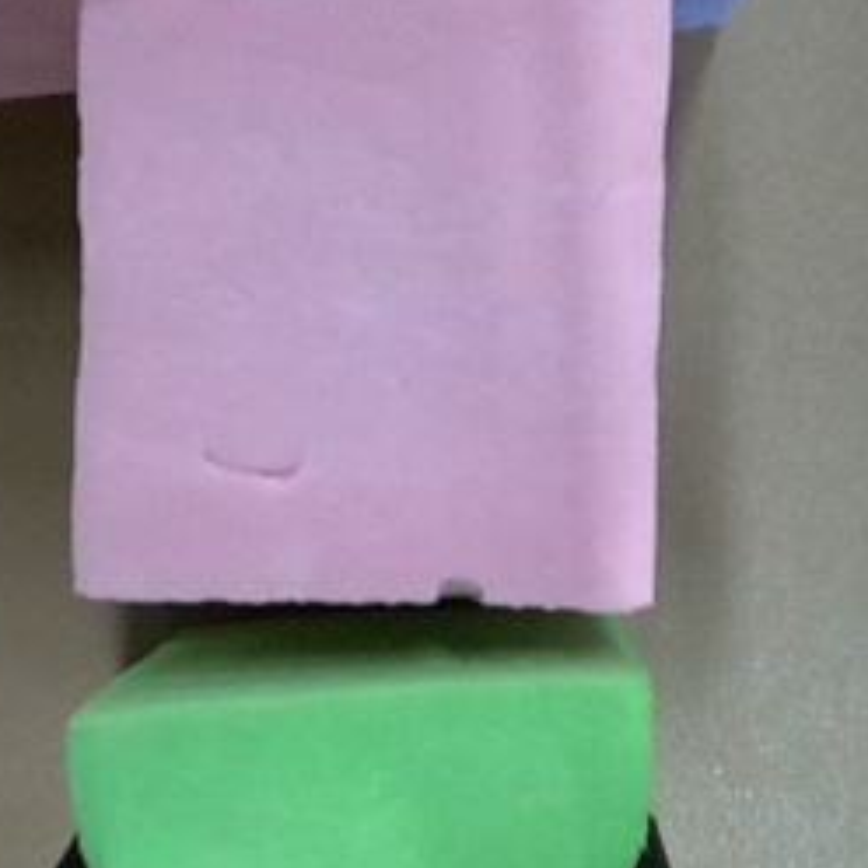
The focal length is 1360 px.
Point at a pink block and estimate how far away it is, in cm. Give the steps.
Position in the image: (369, 201)
Endpoints: (85, 285), (659, 294)
Apparent span = sqrt((659 - 85)^2 + (294 - 285)^2) = 574 px
Actual span ≈ 5.8 cm
Depth = focal length * actual span / apparent span = 1360 * 5.8 / 574 = 13.7 cm
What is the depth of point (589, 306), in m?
0.135
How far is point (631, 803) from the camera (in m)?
0.137
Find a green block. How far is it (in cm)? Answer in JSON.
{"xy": [362, 831], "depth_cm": 13.6}
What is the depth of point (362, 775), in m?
0.136
